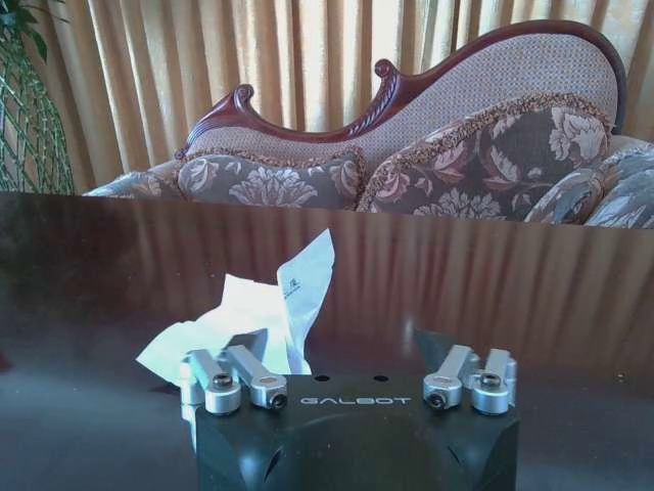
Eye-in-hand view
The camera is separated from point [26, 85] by 1.7 meters.
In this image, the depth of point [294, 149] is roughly 1.6 meters.
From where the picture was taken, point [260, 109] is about 2.1 meters away.
